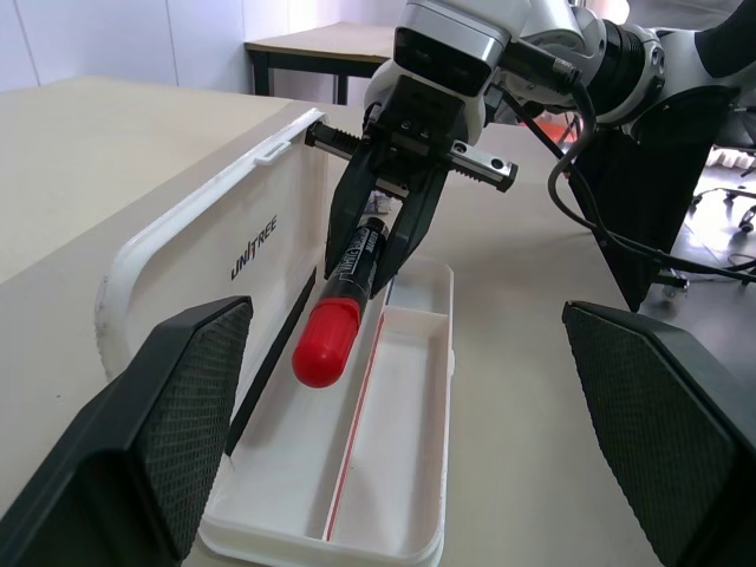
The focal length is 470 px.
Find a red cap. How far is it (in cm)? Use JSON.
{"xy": [319, 360], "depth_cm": 14.9}
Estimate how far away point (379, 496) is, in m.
0.172
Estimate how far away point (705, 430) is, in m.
0.060
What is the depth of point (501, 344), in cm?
25.6
